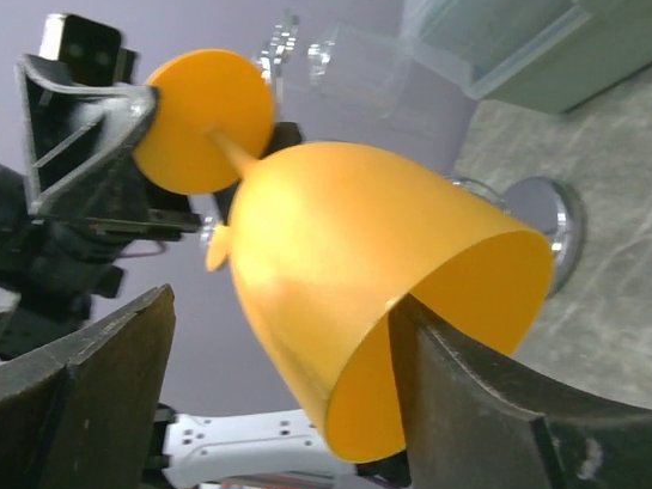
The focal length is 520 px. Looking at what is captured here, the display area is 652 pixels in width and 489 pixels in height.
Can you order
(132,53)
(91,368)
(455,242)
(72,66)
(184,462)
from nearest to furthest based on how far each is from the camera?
1. (91,368)
2. (455,242)
3. (72,66)
4. (132,53)
5. (184,462)

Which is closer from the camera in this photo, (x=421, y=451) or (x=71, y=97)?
(x=421, y=451)

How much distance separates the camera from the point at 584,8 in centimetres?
42.3

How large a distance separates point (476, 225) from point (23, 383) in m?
0.107

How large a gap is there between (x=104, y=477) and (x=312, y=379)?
0.055m

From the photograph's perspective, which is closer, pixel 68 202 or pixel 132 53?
pixel 68 202

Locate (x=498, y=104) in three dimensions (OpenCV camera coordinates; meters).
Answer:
(0.239, -0.195, 0.730)

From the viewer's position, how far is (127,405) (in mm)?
108

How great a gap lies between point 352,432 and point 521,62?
18.18 inches

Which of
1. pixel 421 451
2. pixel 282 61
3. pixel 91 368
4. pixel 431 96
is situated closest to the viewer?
pixel 91 368

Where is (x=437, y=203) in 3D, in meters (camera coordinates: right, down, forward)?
(0.031, -0.011, 0.145)

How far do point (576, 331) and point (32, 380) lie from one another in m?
0.514

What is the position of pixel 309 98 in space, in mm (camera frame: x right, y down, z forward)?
(-25, -212, 752)

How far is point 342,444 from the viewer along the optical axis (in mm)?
145

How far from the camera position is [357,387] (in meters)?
0.138

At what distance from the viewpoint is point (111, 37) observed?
0.330 metres

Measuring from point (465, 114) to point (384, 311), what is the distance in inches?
29.62

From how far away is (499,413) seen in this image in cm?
6.8

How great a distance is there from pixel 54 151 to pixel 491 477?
0.774 ft

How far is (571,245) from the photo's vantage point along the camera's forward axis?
0.524m

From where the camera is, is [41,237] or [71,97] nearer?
[71,97]

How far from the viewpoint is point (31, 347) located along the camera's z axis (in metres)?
0.367

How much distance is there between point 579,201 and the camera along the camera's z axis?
0.541 m
